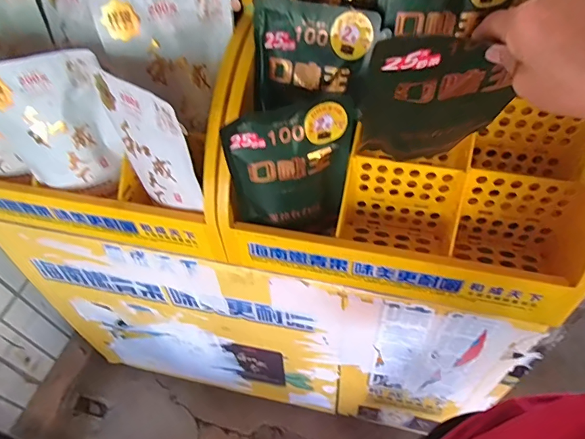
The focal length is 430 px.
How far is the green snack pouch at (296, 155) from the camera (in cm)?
56.2
